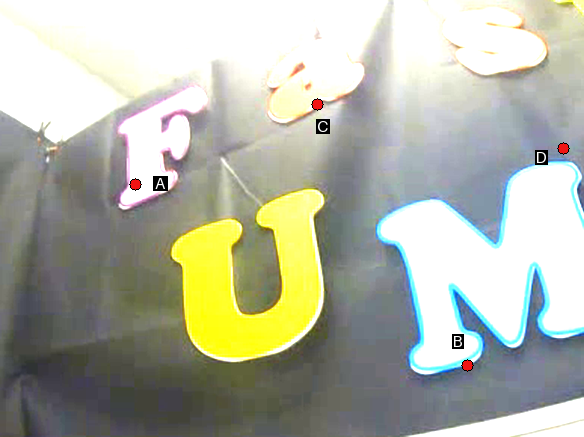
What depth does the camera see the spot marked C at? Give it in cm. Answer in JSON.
{"estimate_cm": 100.0}
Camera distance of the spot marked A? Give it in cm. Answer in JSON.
{"estimate_cm": 111.0}
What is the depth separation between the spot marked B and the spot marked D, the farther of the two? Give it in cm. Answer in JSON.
{"estimate_cm": 9.4}
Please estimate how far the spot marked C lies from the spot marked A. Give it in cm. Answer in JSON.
{"estimate_cm": 45.9}
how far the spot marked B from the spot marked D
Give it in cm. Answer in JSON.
{"estimate_cm": 43.3}
